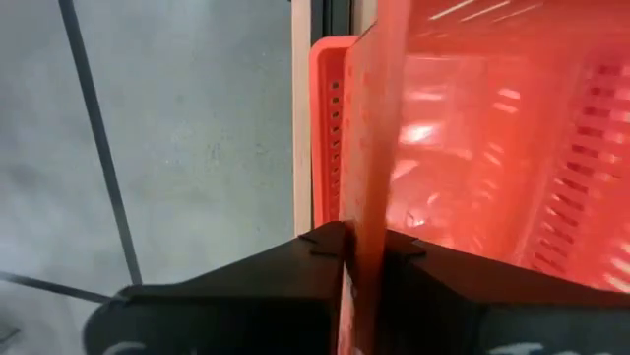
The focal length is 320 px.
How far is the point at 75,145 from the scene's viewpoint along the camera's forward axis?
115.0 centimetres

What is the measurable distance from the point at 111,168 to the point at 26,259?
2.645ft

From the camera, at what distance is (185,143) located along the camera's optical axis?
3.402 feet

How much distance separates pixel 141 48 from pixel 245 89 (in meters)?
0.36

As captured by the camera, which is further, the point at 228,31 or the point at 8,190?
the point at 8,190

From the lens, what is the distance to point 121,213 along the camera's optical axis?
1.22 metres

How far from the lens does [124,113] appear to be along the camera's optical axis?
1069 mm

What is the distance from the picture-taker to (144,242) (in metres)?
1.25

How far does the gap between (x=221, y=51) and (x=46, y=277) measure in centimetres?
141.3

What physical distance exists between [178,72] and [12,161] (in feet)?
2.99

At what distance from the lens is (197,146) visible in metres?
1.03

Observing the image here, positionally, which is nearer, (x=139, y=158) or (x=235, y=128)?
(x=235, y=128)

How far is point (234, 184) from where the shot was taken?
3.422 feet

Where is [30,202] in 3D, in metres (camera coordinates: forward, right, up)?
(1.336, -1.220, -0.093)

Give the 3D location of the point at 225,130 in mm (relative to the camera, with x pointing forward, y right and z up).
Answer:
(986, -284, 154)

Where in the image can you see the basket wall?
[372,177]

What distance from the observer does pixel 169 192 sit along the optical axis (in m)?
1.12
